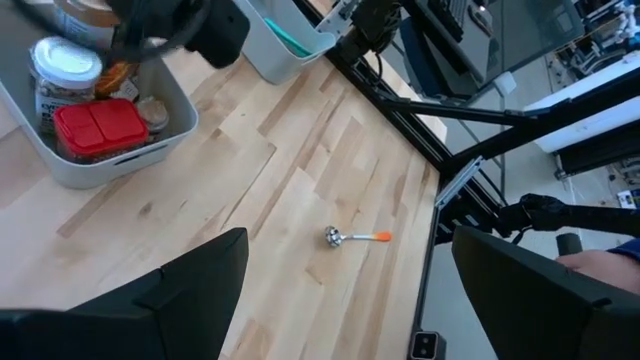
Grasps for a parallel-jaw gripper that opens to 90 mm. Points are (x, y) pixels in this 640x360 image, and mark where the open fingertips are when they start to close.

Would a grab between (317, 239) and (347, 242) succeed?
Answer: Yes

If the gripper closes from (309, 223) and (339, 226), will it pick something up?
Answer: No

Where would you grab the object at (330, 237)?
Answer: [[326, 221], [338, 252]]

